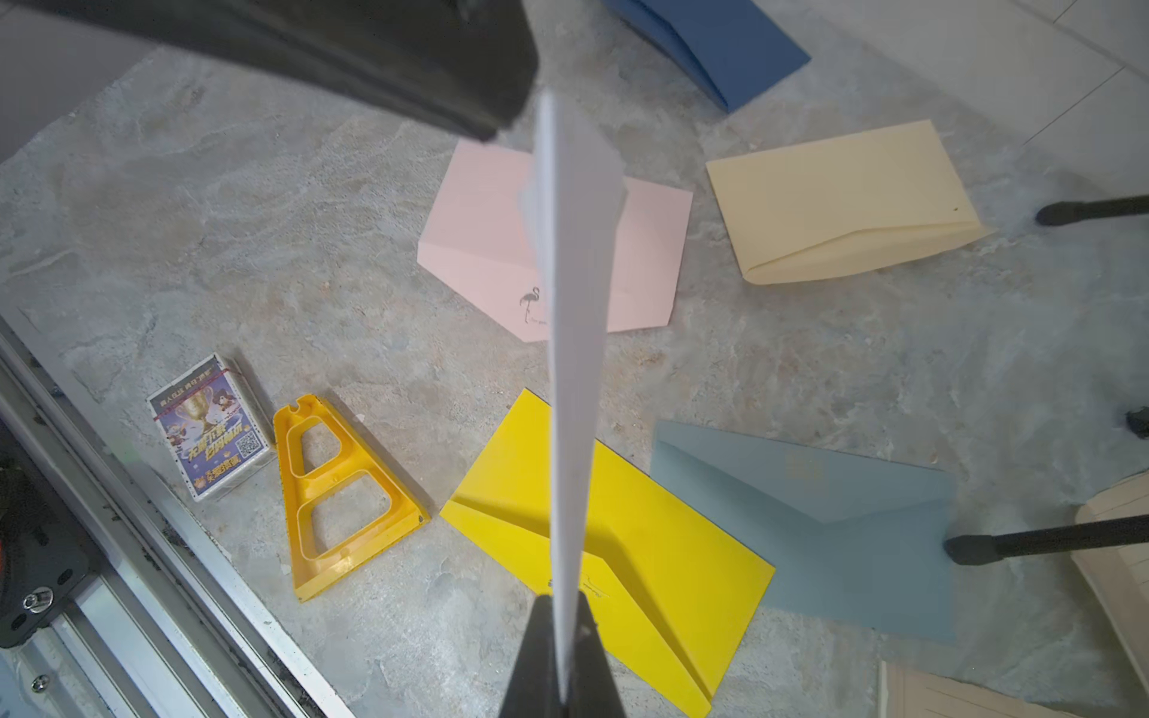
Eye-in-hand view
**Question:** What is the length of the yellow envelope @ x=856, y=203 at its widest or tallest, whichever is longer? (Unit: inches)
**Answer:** 8.9 inches.

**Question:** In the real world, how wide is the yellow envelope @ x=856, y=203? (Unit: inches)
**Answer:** 5.1 inches.

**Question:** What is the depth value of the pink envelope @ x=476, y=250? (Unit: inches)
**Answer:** 14.0 inches.

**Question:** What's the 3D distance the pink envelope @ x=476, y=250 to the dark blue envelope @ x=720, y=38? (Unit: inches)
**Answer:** 12.9 inches.

